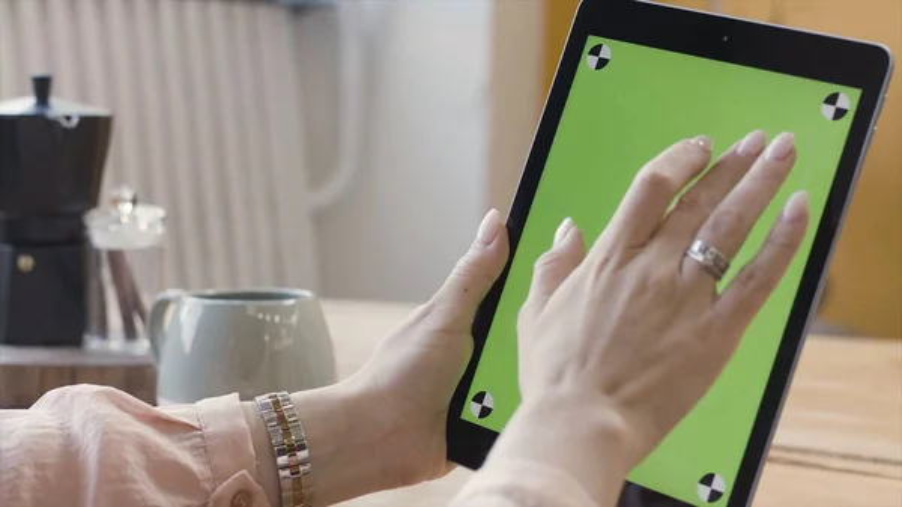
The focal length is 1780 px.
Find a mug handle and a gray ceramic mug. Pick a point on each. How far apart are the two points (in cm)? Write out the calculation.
Mug handle: pixel (158, 316), depth ≈ 115.6 cm
Gray ceramic mug: pixel (238, 343), depth ≈ 106.8 cm
Difference across the image ≈ 6.4 cm
Depth difference = 115.6 - 106.8 = 8.8 cm
Distance = sqrt(difference across the image^2 + depth difference^2) = sqrt(6.4^2 + 8.8^2) = 10.9 cm
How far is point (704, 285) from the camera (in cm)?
85.1
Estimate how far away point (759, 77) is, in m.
0.883
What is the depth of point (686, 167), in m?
0.866
